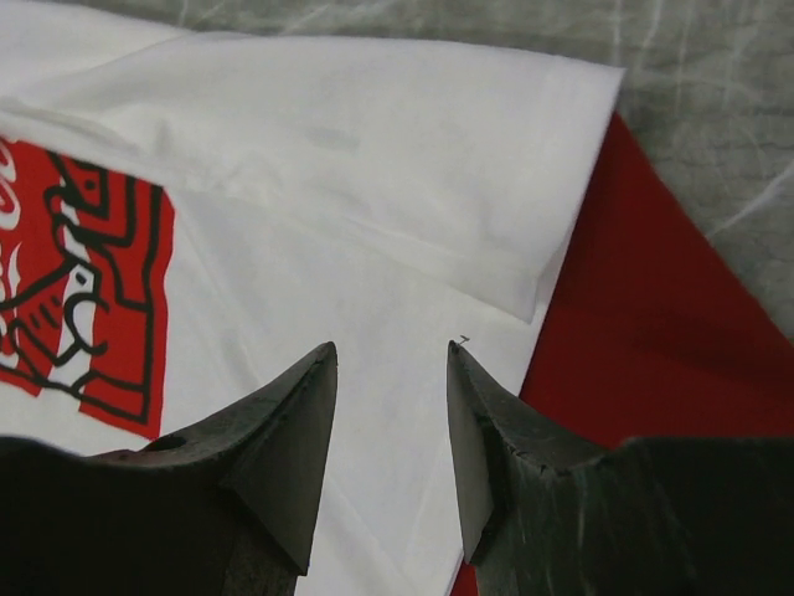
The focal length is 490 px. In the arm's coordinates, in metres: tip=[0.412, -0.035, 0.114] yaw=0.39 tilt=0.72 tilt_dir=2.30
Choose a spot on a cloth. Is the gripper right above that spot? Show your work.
Cloth: pixel (241, 201)
Going straight down, the gripper lands at: (444, 304)
Gap right in the picture ≈ -0.116 m
Gap up in the picture ≈ 0.046 m
Picture right, in the arm's axes = (cos(yaw), sin(yaw)) = (cos(0.39), sin(0.39)) = (0.925, 0.380)
Picture up, in the arm's axes = (-sin(yaw), cos(yaw)) = (-0.380, 0.925)
Move = gap right * picture right + gap up * picture up = -0.116 * (0.925, 0.380) + 0.046 * (-0.380, 0.925) = (-0.125, -0.002) m
Goal = tip + move = (0.412, -0.035) + (-0.125, -0.002) = (0.287, -0.037) m
Length of the move = sqrt((-0.125)^2 + (-0.002)^2) = 0.125 m
Lined up (within 0.02 m)? 0.125 >= 0.02, so no
